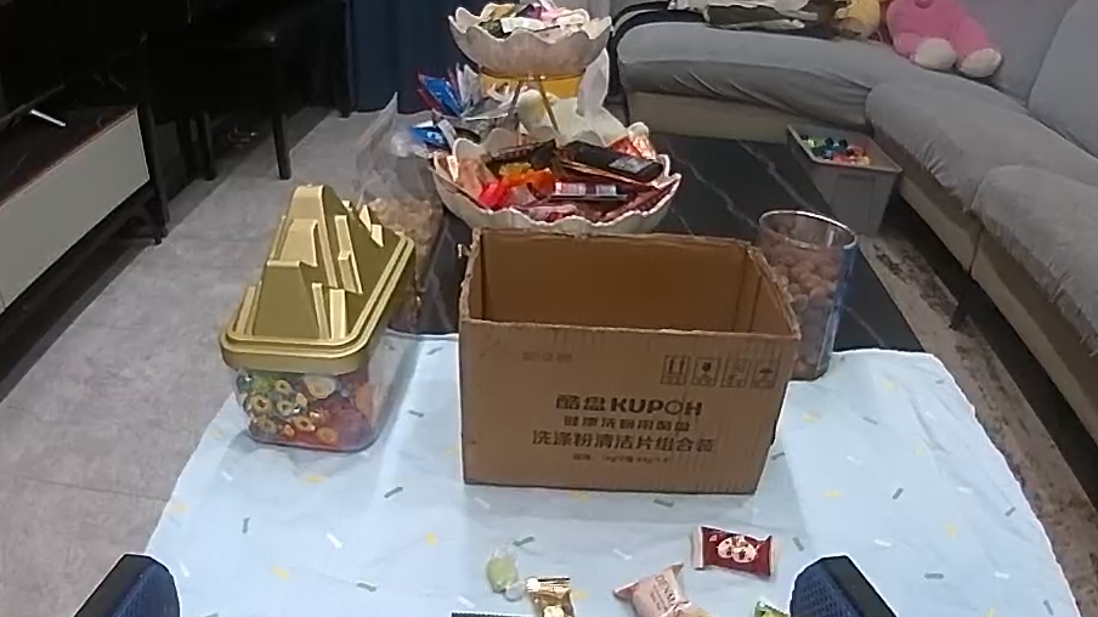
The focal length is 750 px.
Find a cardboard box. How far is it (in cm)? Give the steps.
Location: (611, 360)
Opposite edges: (461, 356), (791, 367)
Apparent size = sqrt((791 - 461)^2 + (367 - 356)^2) = 330 px
True size: about 22.8 cm
Depth = focal length * true size / apparent size = 750 * 22.8 / 330 = 51.8 cm
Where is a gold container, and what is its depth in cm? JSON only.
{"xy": [313, 349], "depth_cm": 55.6}
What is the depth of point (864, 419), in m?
0.626
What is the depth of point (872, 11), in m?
2.266
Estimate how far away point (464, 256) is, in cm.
89.8
